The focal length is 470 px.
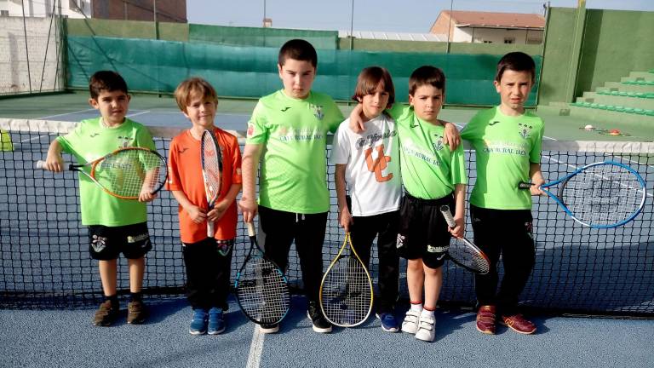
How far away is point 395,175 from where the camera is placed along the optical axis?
2561 mm

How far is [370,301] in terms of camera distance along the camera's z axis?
268 centimetres

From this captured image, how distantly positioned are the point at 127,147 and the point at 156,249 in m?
1.54

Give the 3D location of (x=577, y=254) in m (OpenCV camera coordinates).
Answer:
(2.13, 0.60, 3.99)

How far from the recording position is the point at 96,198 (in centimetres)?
256

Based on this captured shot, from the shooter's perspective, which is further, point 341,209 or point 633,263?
point 633,263

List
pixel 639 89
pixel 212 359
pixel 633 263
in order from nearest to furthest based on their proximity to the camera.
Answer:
1. pixel 212 359
2. pixel 633 263
3. pixel 639 89

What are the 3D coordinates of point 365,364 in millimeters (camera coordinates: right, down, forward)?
(197, 914, 2385)

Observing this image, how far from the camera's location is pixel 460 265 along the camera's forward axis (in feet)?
8.50

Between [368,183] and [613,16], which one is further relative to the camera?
[613,16]

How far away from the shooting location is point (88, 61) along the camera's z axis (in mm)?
18641

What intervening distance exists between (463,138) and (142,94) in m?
18.6

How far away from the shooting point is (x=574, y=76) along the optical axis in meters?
18.5

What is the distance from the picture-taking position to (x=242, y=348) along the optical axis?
2.48m

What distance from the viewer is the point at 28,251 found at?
3.64m

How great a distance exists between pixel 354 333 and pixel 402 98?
55.5 feet

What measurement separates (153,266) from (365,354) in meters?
1.80

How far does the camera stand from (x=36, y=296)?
2959 millimetres

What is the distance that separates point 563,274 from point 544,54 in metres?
17.6

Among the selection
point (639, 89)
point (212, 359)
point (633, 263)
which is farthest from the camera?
point (639, 89)

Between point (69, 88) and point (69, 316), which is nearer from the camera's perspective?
point (69, 316)

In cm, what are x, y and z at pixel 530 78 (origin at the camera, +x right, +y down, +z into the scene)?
(110, -56, 252)

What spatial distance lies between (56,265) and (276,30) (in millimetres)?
16716
